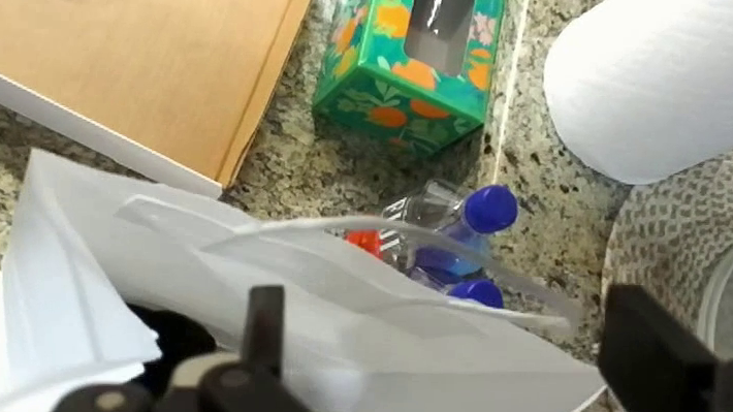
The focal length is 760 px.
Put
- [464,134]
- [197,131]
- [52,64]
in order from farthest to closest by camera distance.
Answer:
[464,134]
[197,131]
[52,64]

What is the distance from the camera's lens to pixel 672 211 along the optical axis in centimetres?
67.2

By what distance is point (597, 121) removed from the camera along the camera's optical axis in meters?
0.61

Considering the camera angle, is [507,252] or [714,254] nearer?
[507,252]

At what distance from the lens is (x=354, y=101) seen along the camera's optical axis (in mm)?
638

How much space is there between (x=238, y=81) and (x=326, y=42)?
0.10 m

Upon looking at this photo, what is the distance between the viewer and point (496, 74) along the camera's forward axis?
645 millimetres

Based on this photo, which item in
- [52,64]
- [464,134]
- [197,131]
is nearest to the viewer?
[52,64]

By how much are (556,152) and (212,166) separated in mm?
279

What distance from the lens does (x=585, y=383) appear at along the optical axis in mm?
294

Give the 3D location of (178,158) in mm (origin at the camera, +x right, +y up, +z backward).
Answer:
(-149, 37, -592)

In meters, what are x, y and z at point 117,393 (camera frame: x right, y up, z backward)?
(-0.037, -0.028, -0.110)

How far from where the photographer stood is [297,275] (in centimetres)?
24.9

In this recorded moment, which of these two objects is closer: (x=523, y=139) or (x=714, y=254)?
(x=523, y=139)

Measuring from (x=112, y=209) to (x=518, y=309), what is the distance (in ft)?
1.32

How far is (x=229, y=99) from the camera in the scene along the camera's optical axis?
0.63 metres

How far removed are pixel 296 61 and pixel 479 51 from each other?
15.7 centimetres

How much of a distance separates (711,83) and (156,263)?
0.43 metres

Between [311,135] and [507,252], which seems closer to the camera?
[507,252]

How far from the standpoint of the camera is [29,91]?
513 millimetres

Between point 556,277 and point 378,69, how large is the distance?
0.696ft

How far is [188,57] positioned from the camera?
619 mm

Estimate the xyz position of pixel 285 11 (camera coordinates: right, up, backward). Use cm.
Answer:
(-7.2, 17.1, -67.6)
